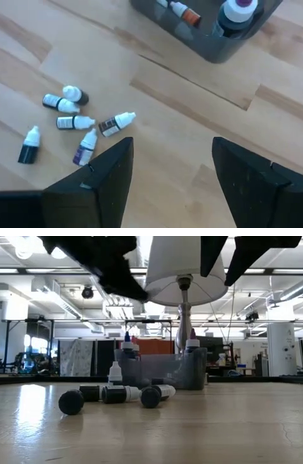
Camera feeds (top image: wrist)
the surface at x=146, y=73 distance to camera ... 0.283 m
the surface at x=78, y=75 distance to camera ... 0.289 m
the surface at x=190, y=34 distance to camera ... 0.253 m
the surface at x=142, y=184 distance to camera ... 0.259 m
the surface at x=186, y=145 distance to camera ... 0.263 m
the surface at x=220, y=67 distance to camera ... 0.277 m
